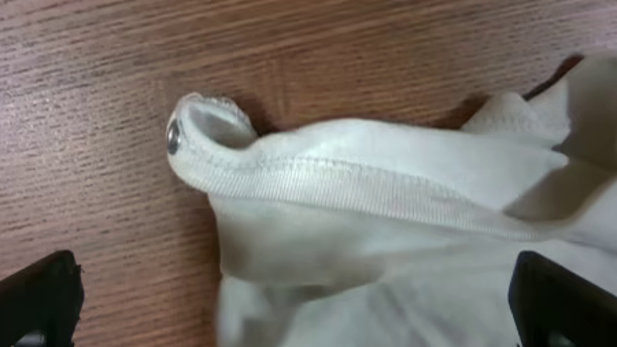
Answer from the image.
gripper translation to the small round snap near (176, 135) - left: 3.6 cm, up: 0.9 cm, forward: 4.5 cm
